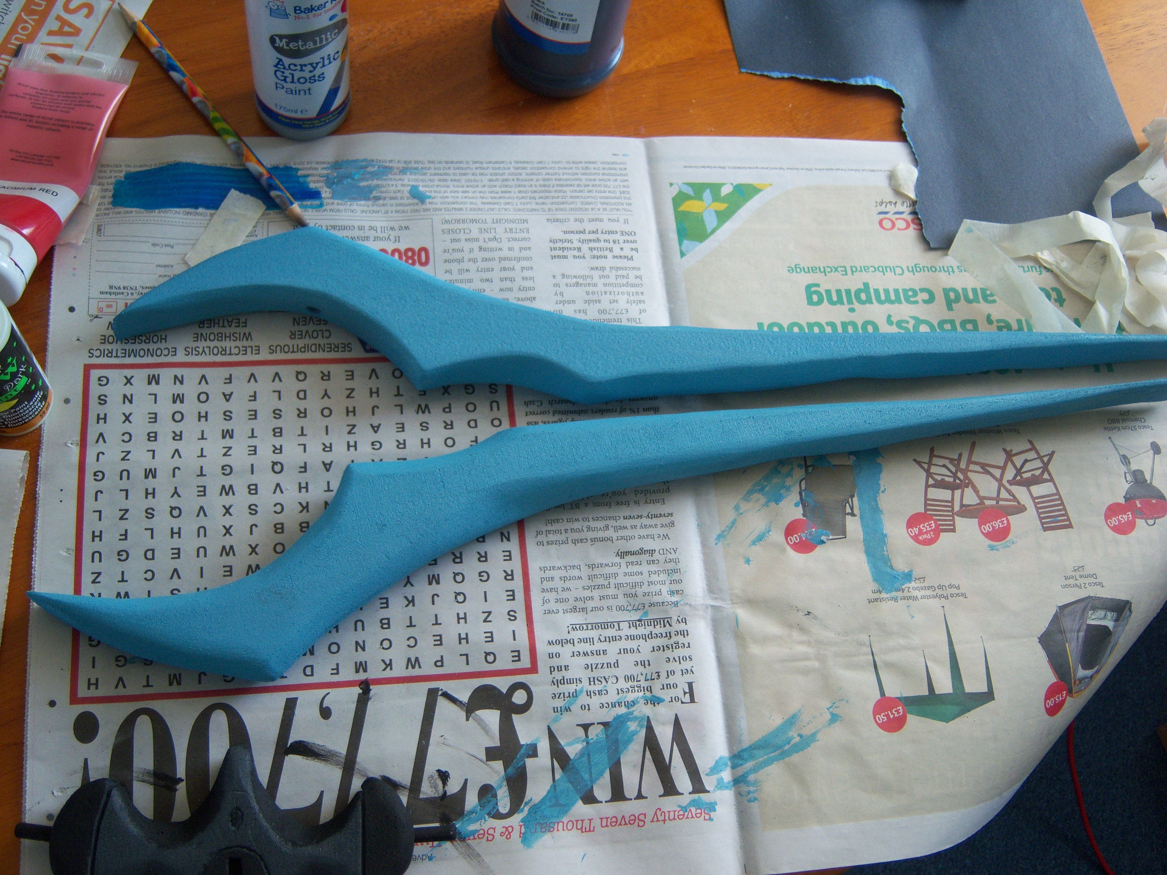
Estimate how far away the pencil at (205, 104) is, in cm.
60.1
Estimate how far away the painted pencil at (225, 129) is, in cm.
60.1
